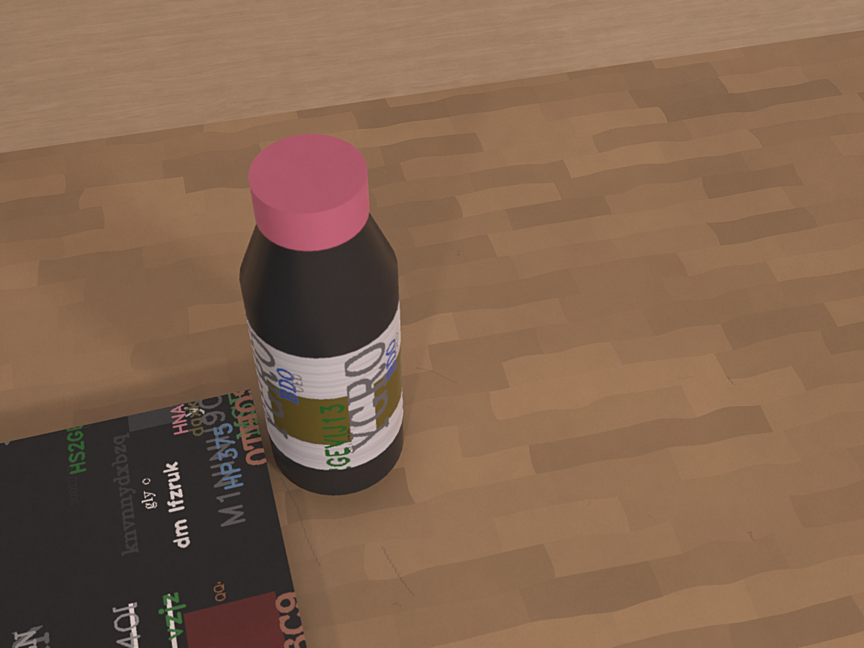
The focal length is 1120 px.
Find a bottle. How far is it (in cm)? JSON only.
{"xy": [323, 316], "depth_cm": 29.3}
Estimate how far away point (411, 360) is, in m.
0.393
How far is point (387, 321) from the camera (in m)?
0.309
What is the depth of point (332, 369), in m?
0.308
